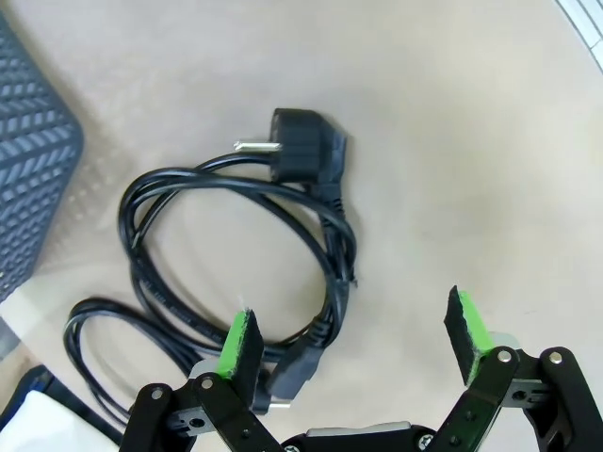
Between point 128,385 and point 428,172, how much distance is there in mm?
336

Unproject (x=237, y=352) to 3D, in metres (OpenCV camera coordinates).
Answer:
(-0.023, 0.043, 0.115)

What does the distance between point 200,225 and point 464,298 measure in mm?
159

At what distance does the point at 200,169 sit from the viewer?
0.579ft

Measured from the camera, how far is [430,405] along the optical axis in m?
0.243

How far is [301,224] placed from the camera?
0.186 m

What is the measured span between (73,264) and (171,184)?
0.153 meters

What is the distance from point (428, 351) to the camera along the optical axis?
0.729 feet

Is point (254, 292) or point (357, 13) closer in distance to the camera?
point (357, 13)

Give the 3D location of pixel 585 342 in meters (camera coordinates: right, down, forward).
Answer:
(0.235, 0.092, 0.202)

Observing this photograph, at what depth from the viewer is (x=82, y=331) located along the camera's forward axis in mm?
278

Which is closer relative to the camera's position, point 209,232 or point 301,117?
point 301,117

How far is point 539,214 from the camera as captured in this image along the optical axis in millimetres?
174

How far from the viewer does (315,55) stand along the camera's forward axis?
16.4 centimetres

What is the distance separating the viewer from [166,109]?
18.6 centimetres

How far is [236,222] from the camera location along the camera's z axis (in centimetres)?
20.6

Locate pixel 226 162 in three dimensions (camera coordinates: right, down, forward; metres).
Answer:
(-0.042, -0.038, 0.184)

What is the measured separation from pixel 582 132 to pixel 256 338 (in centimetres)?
21.7

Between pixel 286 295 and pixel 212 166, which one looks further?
pixel 286 295

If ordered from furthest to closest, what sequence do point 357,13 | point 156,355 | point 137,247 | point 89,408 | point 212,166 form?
point 89,408, point 156,355, point 137,247, point 212,166, point 357,13

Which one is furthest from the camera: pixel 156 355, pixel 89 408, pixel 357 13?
pixel 89 408

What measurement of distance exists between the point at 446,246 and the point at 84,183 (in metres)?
0.251

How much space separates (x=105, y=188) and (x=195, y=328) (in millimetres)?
117
